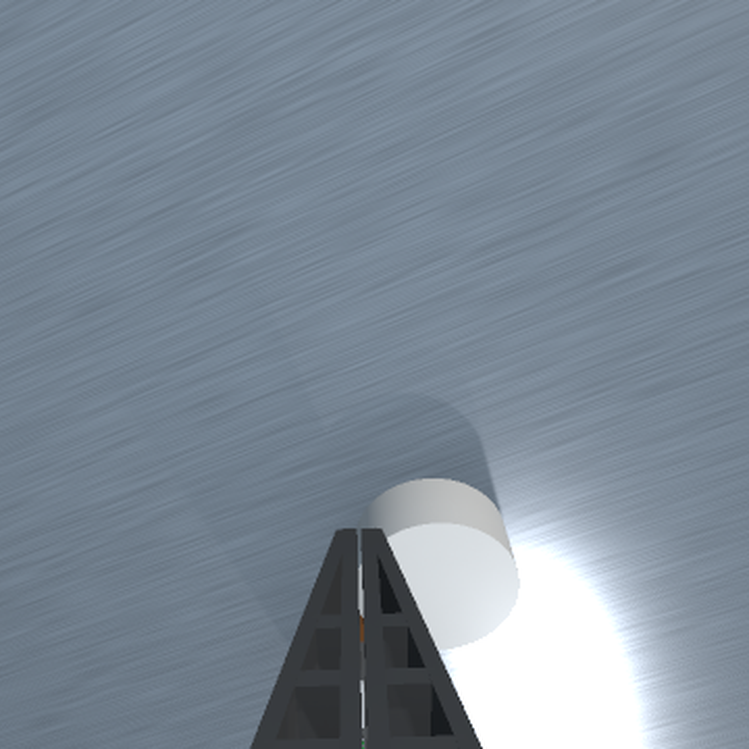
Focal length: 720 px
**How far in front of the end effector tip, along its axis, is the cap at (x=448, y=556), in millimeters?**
roughly 61 millimeters

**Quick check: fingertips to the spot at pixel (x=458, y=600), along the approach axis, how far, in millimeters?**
roughly 62 millimeters

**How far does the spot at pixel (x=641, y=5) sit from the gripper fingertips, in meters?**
roughly 0.148 meters

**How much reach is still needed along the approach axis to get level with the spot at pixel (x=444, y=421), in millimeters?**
roughly 84 millimeters

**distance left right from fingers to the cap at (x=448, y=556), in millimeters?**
right: 28 millimeters

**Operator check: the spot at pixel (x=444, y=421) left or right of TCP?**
right

